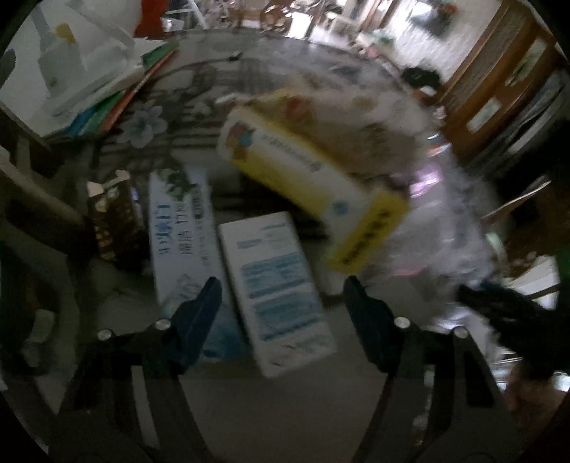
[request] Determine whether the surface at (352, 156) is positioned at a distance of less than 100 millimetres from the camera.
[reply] no
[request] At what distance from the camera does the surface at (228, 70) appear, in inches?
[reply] The depth is 11.9 inches.
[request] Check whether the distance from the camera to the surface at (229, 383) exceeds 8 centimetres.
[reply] yes
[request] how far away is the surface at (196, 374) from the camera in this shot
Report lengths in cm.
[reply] 13.3 centimetres from the camera.
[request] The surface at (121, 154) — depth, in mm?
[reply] Maybe 193 millimetres.
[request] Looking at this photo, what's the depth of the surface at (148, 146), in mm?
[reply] I'd say 206 millimetres.
